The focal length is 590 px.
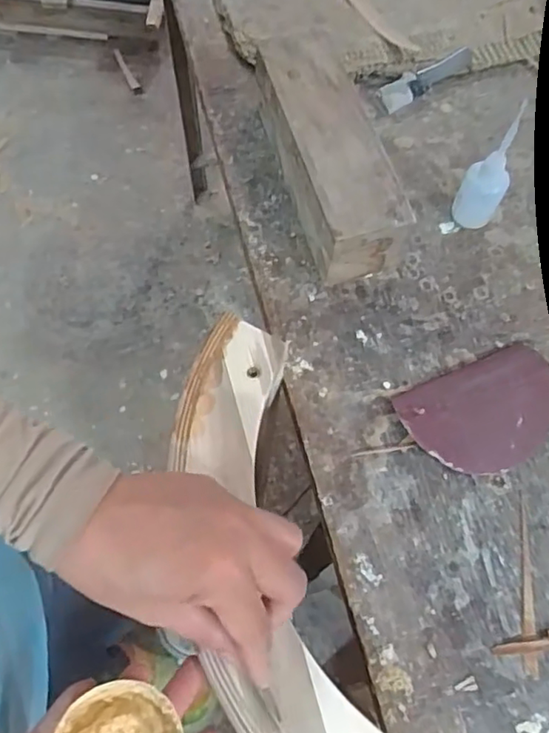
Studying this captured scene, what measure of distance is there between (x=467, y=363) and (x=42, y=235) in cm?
131.9

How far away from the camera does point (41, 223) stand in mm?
1504

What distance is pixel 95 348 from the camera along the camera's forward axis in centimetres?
138.1

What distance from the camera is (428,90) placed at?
1.833 feet

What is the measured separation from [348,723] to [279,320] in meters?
0.271

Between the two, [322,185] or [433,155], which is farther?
[433,155]

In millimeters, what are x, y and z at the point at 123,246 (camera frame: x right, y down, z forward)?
(-379, -301, 1468)

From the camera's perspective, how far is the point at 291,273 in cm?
47.6

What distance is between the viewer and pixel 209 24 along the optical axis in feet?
1.917

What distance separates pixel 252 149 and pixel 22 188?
1249 mm

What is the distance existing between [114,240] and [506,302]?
1.192 meters

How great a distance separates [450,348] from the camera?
45.5 centimetres

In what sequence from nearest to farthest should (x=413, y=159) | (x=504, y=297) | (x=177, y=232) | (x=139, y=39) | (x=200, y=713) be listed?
(x=504, y=297) → (x=413, y=159) → (x=200, y=713) → (x=177, y=232) → (x=139, y=39)

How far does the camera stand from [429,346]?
0.456 m

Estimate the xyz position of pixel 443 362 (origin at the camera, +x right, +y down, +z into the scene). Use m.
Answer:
(0.130, -0.003, 0.450)

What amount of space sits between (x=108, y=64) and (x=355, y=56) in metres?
1.392

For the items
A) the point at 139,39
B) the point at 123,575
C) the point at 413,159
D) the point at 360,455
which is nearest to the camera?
the point at 123,575

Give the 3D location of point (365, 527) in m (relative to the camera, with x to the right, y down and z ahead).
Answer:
(0.061, 0.109, 0.396)

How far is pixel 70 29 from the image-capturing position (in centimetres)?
169.1

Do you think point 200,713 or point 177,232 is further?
point 177,232

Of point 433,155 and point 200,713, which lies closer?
point 433,155

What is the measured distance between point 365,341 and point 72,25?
169.6 centimetres

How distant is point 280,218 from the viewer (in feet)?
1.634
